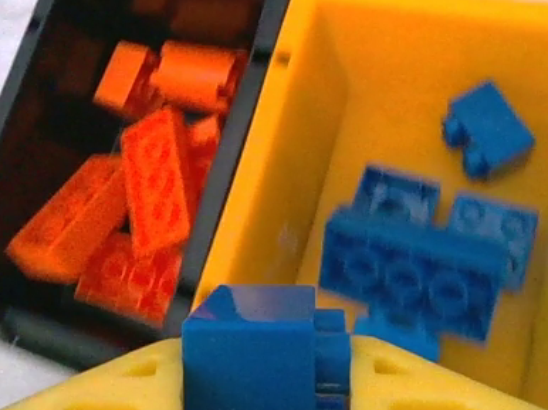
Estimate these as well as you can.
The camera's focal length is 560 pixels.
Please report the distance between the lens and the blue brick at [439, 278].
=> It's 19.7 centimetres away.
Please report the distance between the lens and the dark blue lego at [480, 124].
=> Around 21.7 centimetres.
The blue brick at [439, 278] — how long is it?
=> It measures roughly 6.4 centimetres.
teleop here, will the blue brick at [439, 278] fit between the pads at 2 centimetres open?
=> No
